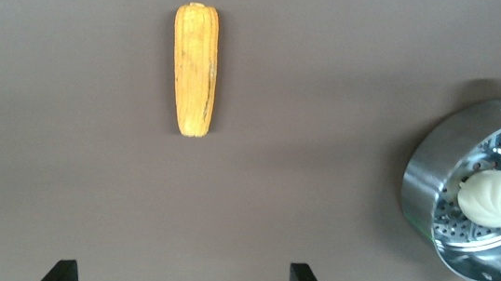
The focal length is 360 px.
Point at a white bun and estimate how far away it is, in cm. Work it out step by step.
Position in the image: (488, 196)
Opposite edges: (481, 171), (481, 225)
Span in pixels = 225 - 171 = 54 px
Physical span ~ 7.4 cm
Distance from the camera = focal length * physical span / span in pixels = 360 * 7.4 / 54 = 49.3 cm
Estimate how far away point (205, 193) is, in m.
0.511
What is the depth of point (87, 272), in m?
0.554
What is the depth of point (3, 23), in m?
0.430
